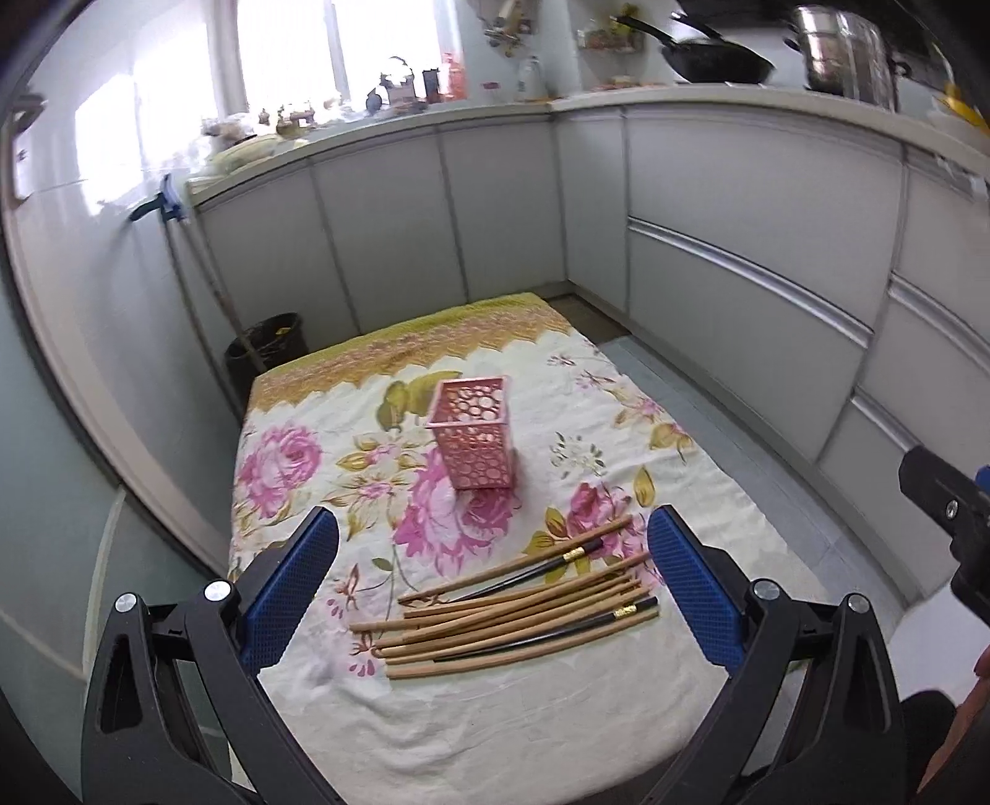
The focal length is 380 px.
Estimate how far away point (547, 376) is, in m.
0.557
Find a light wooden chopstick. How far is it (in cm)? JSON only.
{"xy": [610, 526], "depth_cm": 34.6}
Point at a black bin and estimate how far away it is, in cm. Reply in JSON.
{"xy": [286, 345], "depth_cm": 89.3}
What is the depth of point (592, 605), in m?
0.289
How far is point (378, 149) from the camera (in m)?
0.919
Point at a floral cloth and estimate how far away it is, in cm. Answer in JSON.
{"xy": [641, 459], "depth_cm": 40.6}
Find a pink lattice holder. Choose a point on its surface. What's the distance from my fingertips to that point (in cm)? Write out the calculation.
Where the fingertips would meet: pixel (494, 504), depth ≈ 13.1 cm
Pink lattice holder: pixel (455, 428), depth ≈ 35.8 cm
Forward = object depth - fingertip depth = 35.8 - 13.1 = 22.7 cm
Right of the fingertips ≈ -3.7 cm
Down from the fingertips ≈ -1.2 cm
Total distance = √(forward² + right² + down²) = √(22.7² + (-3.7)² + (-1.2)²) = 23.0 cm
